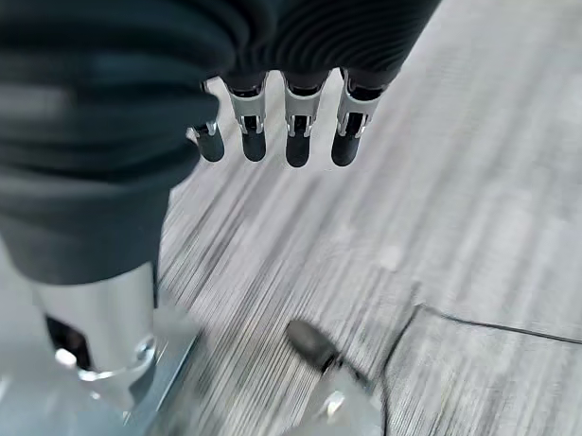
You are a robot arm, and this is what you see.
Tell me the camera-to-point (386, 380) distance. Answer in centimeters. 53.7 centimeters.
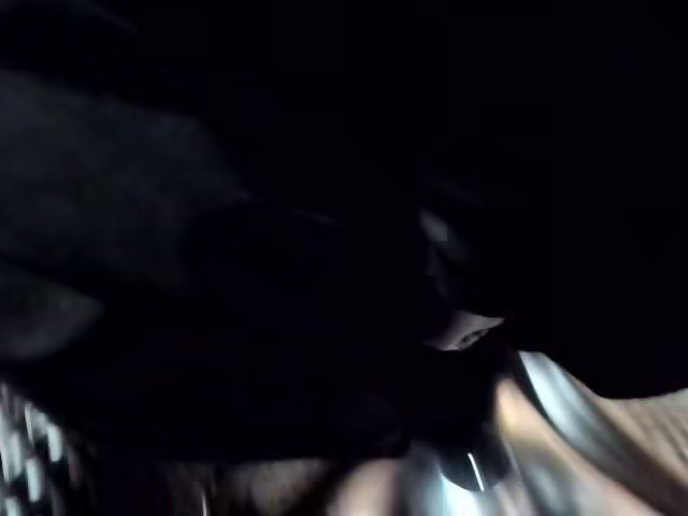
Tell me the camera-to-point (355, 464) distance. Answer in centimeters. 6.5 centimeters.
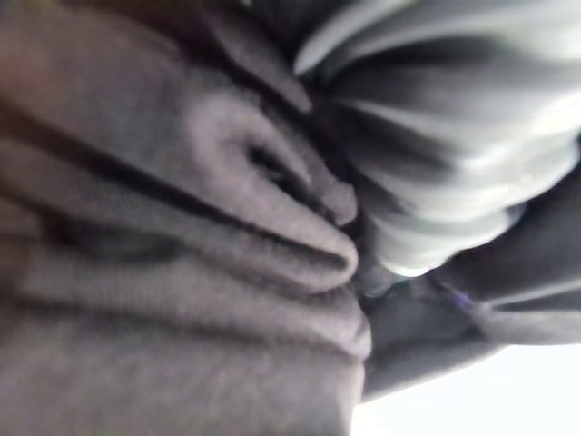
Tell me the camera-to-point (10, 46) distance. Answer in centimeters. 3.6 centimeters.
